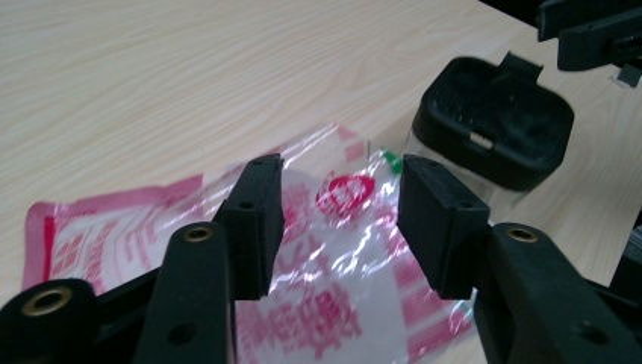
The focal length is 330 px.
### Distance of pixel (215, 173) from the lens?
~24cm

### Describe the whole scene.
Two black gripper fingers reach over a pale wood-grain surface where crinkly plastic packaging with pink-red printing is lying. Behind the packaging, to the right, is a clear container with a black top. More dark equipment is partly visible at the right edge.

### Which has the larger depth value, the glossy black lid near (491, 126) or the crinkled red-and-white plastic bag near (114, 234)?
the crinkled red-and-white plastic bag

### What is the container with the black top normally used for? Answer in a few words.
Storing and dispensing small items

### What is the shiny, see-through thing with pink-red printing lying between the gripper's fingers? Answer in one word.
Bag

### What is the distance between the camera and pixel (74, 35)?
~31cm

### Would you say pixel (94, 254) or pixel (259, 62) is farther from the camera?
pixel (259, 62)

